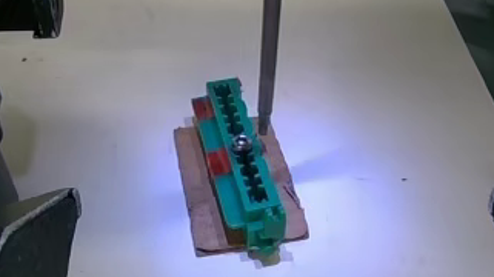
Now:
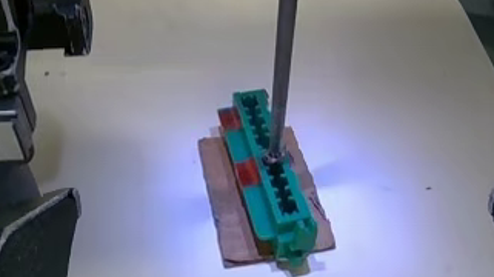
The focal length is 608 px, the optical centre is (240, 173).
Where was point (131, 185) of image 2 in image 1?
[107, 173]
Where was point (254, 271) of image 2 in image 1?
[225, 260]
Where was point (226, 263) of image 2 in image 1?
[199, 252]
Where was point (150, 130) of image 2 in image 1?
[127, 118]
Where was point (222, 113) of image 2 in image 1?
[196, 102]
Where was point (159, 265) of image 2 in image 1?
[132, 253]
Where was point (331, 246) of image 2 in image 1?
[304, 236]
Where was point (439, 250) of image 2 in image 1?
[414, 241]
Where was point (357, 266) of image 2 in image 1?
[332, 257]
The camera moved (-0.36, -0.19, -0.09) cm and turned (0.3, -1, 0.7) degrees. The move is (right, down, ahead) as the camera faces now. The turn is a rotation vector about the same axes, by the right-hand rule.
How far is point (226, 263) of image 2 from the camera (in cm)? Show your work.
In image 1: (199, 252)
Lens distortion: small
With the camera's turn undone = (199, 252) rotated by (-0.3, 1, -0.7) degrees = (211, 256)
Shift in x = 211 - 226 = -15 px
Pixels from centre = 211 - 240 = -29 px
Depth = (focal length * move right - pixels from centre * move ahead) / shift = (608 * (-0.36) - (-29) * (-0.09)) / (-15) = (-218.88 - 2.61) / (-15) = -221.49 / (-15) = 14.8 cm
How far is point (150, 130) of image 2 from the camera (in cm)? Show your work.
In image 1: (127, 118)
Lens distortion: small
With the camera's turn undone = (127, 118) rotated by (-0.3, 1, -0.7) degrees = (137, 123)
Shift in x = 137 - 150 = -13 px
Pixels from centre = 137 - 240 = -103 px
Depth = (focal length * move right - pixels from centre * move ahead) / shift = (608 * (-0.36) - (-103) * (-0.09)) / (-13) = (-218.88 - 9.27) / (-13) = -228.15 / (-13) = 17.6 cm
